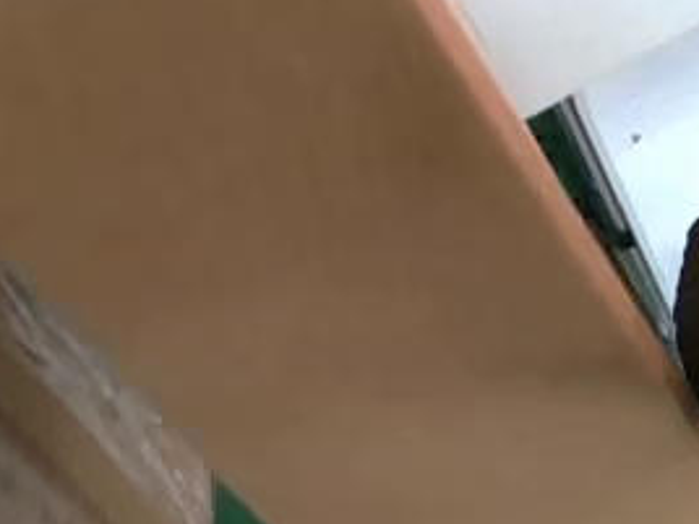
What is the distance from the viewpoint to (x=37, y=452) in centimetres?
24.6

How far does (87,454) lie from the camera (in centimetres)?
26.9

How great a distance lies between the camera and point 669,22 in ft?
1.300

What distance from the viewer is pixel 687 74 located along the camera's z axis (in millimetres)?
836

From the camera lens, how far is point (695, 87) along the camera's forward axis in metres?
0.844

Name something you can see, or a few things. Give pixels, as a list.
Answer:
- small cardboard box [163,97]
